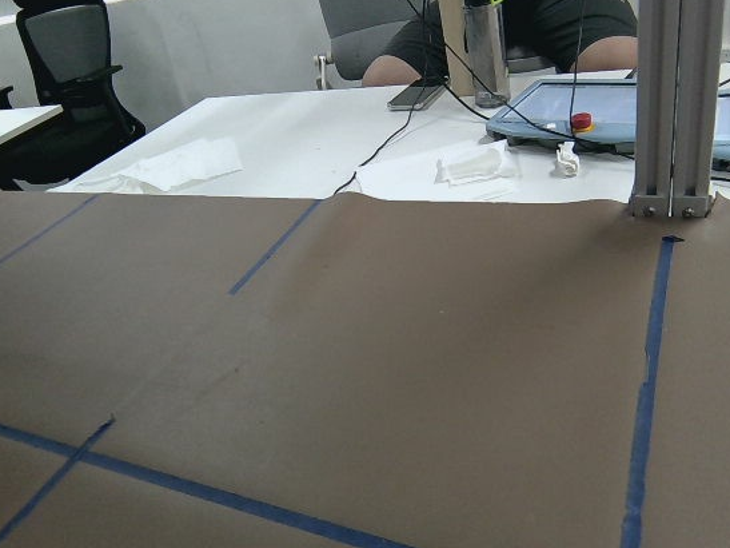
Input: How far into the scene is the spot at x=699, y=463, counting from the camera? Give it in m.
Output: 0.363 m
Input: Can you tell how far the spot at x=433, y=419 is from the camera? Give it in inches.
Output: 17.3 in
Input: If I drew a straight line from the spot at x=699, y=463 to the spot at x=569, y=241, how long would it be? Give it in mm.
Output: 259 mm
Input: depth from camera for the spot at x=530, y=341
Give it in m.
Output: 0.482 m
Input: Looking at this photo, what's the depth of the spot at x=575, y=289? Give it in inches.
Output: 20.5 in
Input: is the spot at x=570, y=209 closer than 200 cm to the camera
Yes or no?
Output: Yes
